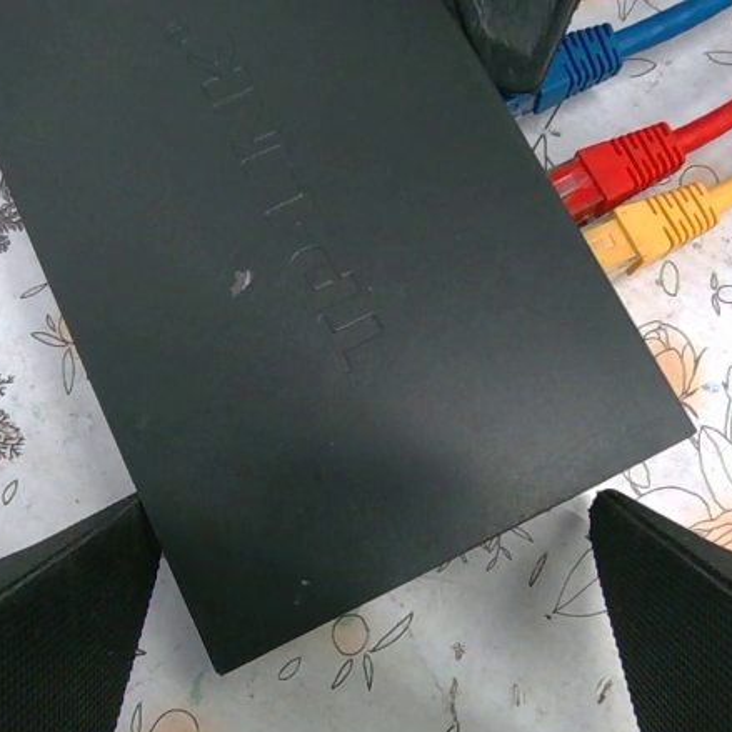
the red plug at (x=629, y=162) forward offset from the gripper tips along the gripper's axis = 5.6 cm
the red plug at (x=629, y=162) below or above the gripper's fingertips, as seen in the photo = above
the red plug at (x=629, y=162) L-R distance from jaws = right: 5.3 cm
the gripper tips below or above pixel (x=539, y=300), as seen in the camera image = below
